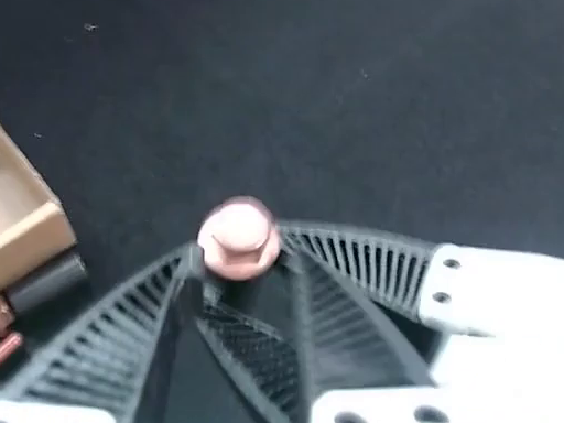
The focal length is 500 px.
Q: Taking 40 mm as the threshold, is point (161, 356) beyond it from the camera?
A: yes
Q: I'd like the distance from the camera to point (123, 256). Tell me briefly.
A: 243 mm, roughly.
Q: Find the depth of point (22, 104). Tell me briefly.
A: The camera is 263 mm from point (22, 104).
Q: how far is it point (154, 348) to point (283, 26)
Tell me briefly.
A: Looks like 274 mm.
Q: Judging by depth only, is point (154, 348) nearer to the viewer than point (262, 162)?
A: yes
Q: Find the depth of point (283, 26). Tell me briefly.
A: It's about 326 mm away.
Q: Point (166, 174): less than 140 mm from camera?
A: no
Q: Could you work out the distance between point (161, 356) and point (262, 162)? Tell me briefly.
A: Looks like 190 mm.
